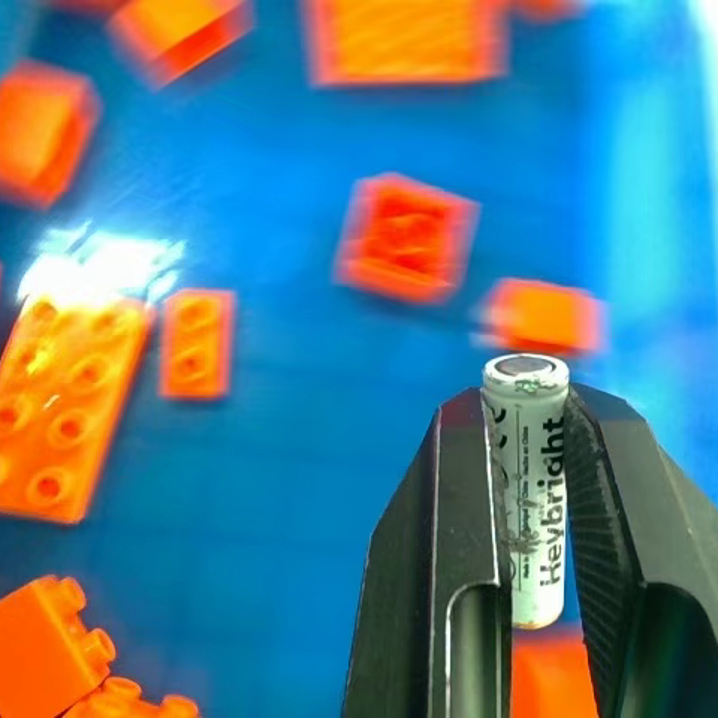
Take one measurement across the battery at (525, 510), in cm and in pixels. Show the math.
Actual span ≈ 5.2 cm
Edge pixels: (525, 353), (525, 628)
Span in the image = 628 − 353 = 275 px
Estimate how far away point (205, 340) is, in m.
0.176
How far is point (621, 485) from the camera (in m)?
0.067
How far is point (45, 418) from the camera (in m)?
0.153
